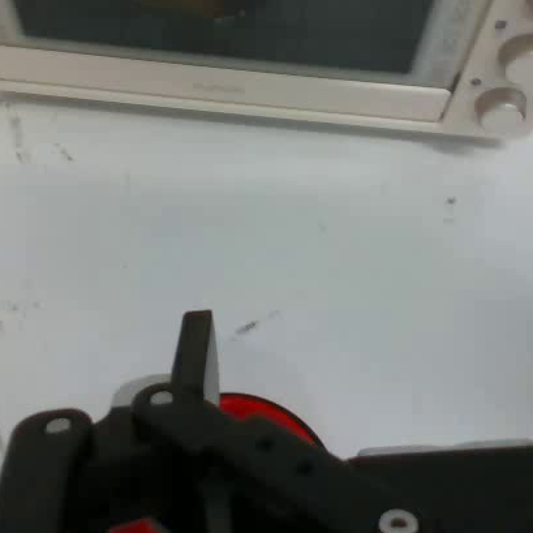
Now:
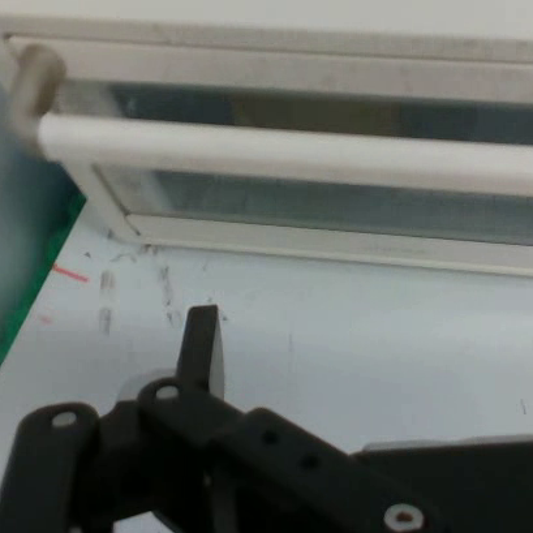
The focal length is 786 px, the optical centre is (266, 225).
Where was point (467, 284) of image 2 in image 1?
[280, 136]
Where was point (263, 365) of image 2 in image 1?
[103, 193]
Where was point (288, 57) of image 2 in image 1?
out of view
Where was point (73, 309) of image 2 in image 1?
out of view
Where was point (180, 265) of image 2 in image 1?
[31, 117]
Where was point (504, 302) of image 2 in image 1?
[310, 149]
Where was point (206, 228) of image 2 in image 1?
[54, 63]
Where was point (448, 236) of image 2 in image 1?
[260, 69]
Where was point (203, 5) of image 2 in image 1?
out of view
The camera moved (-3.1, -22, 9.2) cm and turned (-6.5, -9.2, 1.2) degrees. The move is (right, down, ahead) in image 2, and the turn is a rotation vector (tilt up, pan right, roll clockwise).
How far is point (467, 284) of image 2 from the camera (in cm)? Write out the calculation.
In image 1: (280, 136)
Lens distortion: small
Corrected for the turn = (280, 136) rotated by (6.5, 9.2, -1.2) degrees = (406, 40)
Parallax in y = 40 - 284 = -244 px
Pixels from centre = 40 - 225 = -185 px
Depth = (focal length × move down - pixels from centre × move ahead) / parallax = (786 × (-22) - (-185) × 9.2) / (-244) = (-17292 - (-1702)) / (-244) = -15590 / (-244) = 63.9 cm
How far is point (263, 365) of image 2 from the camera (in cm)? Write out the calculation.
In image 1: (103, 193)
Lens distortion: small
Corrected for the turn = (103, 193) rotated by (6.5, 9.2, -1.2) degrees = (229, 106)
Parallax in y = 106 - 365 = -259 px
Pixels from centre = 106 - 225 = -119 px
Depth = (focal length × move down - pixels from centre × move ahead) / parallax = (786 × (-22) - (-119) × 9.2) / (-259) = (-17292 - (-1094.8)) / (-259) = -16197.2 / (-259) = 62.5 cm
